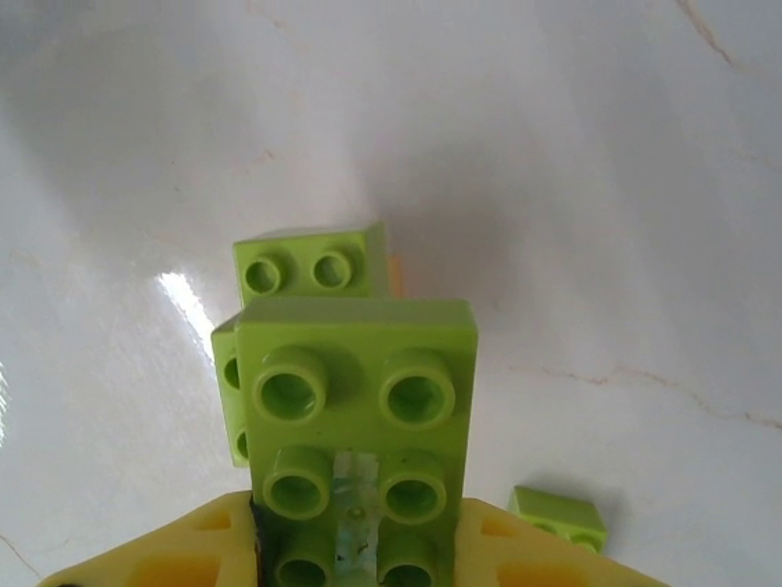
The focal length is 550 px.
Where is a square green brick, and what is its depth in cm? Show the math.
Location: (356, 384)
Edges: (253, 478), (464, 469)
Span in pixels = √((464 - 253)² + (478 - 469)²) = 211 px
True span ≈ 3.0 cm
Depth = focal length · true span / span in pixels = 550 · 3.0 / 211 = 7.8 cm
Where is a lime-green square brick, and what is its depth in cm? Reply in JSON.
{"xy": [575, 519], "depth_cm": 19.9}
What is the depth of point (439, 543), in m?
0.082
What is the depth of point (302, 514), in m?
0.075
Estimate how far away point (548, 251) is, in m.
0.187
